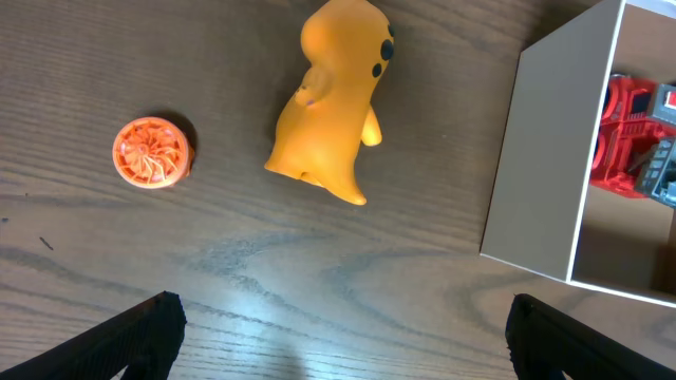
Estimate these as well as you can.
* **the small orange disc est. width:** 52mm
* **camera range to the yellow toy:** 219mm
